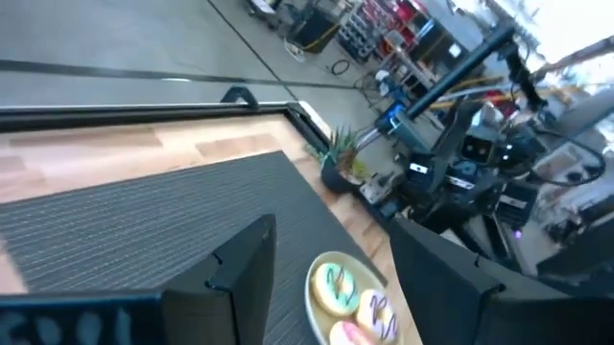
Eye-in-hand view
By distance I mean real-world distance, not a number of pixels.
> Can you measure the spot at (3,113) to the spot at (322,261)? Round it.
43 cm
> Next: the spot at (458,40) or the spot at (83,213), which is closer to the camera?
the spot at (83,213)
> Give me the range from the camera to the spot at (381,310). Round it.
45 cm
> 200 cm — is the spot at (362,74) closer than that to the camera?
no
